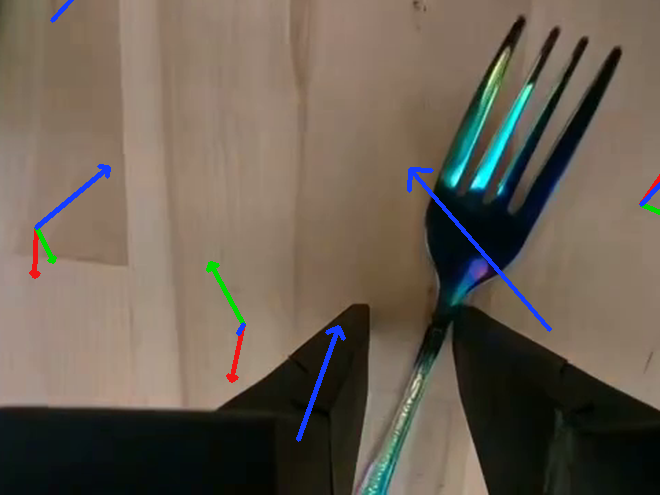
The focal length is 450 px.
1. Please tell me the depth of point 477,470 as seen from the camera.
0.109 m
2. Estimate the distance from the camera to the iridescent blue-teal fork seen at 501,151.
0.093 m
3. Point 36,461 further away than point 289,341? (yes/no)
No
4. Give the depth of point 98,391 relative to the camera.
0.128 m
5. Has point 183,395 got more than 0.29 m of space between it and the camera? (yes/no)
No
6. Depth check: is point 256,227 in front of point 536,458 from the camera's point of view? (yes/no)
No
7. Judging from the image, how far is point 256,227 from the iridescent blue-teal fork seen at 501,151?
0.058 m
